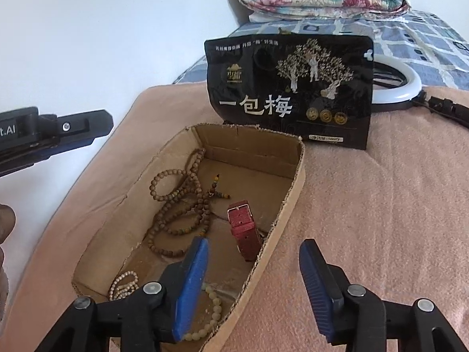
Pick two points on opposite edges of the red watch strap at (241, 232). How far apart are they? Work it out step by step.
Real size ≈ 2.1 cm
Edge pixels: (233, 236), (256, 227)
Apparent size = √((256 − 233)² + (236 − 227)²) = 25 px
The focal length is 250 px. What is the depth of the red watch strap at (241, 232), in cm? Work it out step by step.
Depth = focal length × real size / apparent size = 250 × 2.1 / 25 = 21.0 cm
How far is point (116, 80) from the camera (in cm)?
48.9
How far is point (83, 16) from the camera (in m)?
0.35
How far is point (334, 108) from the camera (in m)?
0.29
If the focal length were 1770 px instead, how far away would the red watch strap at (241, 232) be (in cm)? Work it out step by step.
Depth = focal length × real size / apparent size = 1770 × 2.1 / 25 = 148.7 cm
